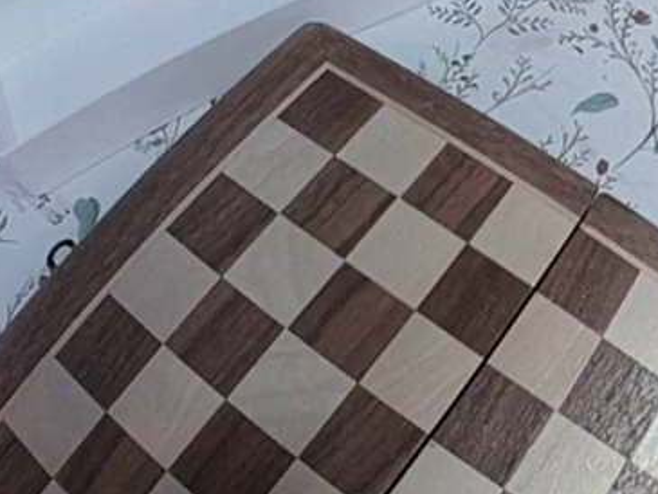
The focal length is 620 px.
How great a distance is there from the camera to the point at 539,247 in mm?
205

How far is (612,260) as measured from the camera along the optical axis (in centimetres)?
20.1

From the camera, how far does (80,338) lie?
8.09 inches

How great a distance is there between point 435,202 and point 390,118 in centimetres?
4.1

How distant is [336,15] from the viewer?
10.52 inches

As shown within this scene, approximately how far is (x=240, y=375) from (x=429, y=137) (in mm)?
111

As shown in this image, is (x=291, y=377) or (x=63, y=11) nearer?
(x=291, y=377)

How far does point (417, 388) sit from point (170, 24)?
220 mm

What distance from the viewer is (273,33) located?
258mm

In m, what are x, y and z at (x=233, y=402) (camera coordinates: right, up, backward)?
(-0.031, -0.050, -0.192)

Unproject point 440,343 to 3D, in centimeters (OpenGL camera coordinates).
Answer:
(3.6, -3.1, -19.4)

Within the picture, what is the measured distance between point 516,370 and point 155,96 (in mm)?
182

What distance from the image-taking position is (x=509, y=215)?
211 mm

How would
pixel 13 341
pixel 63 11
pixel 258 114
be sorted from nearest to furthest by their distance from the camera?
pixel 13 341 < pixel 258 114 < pixel 63 11

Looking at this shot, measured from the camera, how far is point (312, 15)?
26.0 cm

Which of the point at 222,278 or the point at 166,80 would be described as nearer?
the point at 222,278

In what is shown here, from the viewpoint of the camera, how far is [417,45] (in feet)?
0.918

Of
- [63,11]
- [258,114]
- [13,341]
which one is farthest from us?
[63,11]

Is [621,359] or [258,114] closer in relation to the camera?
[621,359]

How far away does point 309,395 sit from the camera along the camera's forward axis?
0.191 meters

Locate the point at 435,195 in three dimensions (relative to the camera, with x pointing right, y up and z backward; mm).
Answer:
(38, 18, -216)

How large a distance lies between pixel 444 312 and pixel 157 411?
10.0 centimetres

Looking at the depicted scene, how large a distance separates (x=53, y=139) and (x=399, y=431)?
0.585ft
